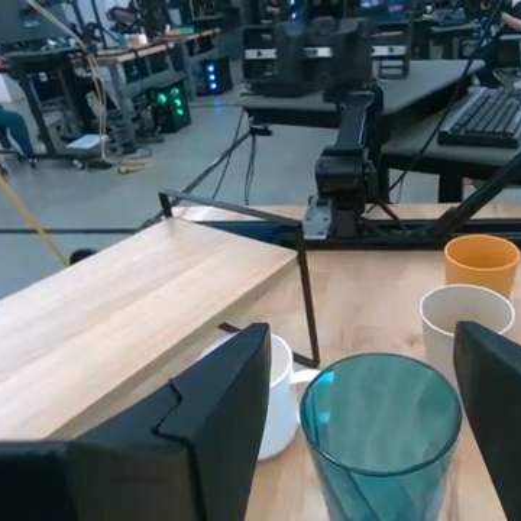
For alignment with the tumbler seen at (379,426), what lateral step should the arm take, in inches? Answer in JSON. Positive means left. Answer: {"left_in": -1.1}
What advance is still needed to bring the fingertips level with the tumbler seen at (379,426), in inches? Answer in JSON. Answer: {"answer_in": 6.2}
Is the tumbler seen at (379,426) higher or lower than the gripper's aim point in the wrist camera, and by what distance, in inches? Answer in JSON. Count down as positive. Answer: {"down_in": 5.9}
